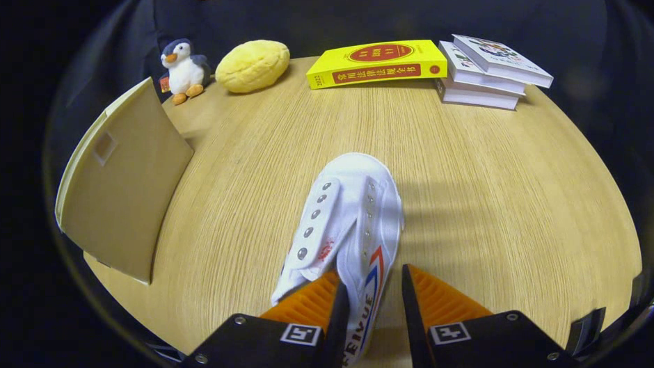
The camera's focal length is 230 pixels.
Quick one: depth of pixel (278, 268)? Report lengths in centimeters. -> 20.8 cm
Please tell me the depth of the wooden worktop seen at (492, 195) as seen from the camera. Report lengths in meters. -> 0.208 m
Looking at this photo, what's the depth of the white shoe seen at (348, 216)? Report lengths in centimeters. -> 15.7 cm
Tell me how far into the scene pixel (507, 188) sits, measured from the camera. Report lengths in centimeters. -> 20.6 cm
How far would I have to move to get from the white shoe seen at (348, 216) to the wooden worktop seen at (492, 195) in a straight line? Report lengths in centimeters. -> 17.8 cm
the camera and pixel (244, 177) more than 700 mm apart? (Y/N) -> N
